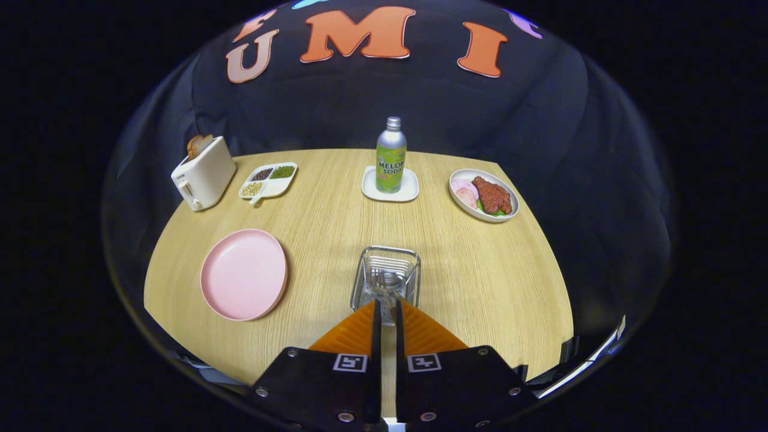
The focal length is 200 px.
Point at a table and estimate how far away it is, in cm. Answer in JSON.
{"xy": [480, 282], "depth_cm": 30.7}
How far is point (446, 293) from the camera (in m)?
0.29
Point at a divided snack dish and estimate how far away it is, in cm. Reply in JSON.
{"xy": [269, 179], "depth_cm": 45.5}
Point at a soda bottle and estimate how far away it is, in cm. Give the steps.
Pixel: (391, 155)
Opposite edges: (376, 154), (405, 155)
Apparent span = sqrt((405 - 376)**2 + (155 - 154)**2) = 29 px
Physical span ~ 5.6 cm
Distance = focal length * physical span / apparent span = 200 * 5.6 / 29 = 38.6 cm
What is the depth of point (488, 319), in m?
0.26
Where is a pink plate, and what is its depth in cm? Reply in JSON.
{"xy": [244, 275], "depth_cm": 27.7}
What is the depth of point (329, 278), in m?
0.30
